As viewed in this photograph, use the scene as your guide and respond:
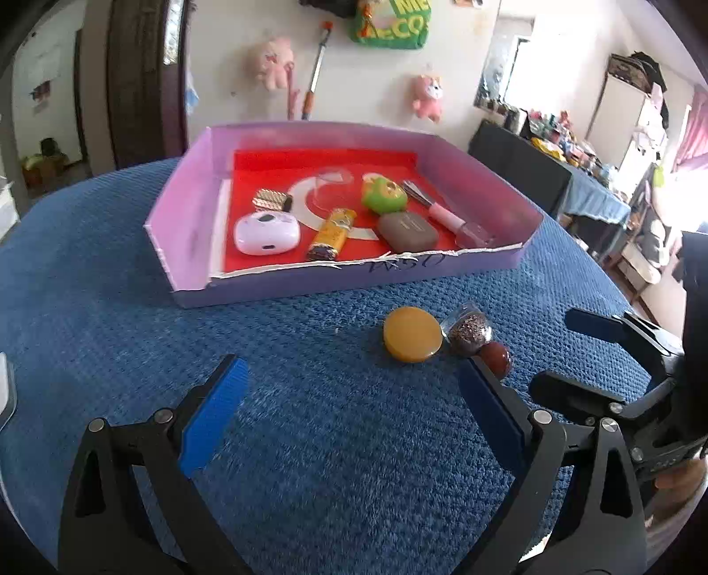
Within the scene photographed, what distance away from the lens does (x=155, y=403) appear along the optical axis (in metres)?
0.113

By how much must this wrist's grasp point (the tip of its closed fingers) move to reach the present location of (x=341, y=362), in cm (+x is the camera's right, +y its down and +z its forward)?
(-0.6, 1.2, 2.6)

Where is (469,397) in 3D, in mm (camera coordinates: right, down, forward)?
(47, 46, 95)

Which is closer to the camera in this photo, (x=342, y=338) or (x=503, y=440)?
(x=503, y=440)

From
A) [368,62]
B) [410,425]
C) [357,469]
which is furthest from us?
[368,62]

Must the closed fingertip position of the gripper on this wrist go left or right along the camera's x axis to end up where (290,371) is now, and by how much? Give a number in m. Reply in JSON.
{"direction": "left", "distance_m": 0.034}

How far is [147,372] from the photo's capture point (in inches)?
4.88

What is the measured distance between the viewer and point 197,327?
0.506 ft

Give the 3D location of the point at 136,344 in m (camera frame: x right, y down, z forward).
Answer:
(-0.139, 0.041, 0.133)

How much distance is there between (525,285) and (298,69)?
1159mm

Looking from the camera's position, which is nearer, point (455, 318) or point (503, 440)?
point (503, 440)

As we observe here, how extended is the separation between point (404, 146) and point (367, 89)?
95.7 cm

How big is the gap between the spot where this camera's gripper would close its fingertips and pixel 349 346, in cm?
3.5

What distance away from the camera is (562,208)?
899 mm

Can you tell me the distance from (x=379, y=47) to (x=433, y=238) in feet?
3.873

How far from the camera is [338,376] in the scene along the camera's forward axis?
14.9cm

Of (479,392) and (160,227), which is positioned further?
(160,227)

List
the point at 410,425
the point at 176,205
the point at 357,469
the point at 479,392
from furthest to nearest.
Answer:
the point at 176,205 > the point at 410,425 > the point at 357,469 > the point at 479,392

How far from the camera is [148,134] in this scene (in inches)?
19.11

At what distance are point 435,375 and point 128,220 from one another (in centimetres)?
32.4

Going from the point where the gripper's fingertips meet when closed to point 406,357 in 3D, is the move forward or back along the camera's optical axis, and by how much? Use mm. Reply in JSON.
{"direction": "forward", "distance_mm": 20}

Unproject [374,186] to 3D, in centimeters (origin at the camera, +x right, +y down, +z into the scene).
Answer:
(2.2, -9.4, 25.9)

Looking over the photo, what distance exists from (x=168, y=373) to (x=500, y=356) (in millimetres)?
202

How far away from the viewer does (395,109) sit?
1120 mm

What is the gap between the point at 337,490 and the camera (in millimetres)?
104

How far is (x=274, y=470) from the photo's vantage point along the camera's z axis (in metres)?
0.106

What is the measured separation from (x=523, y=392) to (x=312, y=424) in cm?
14.4
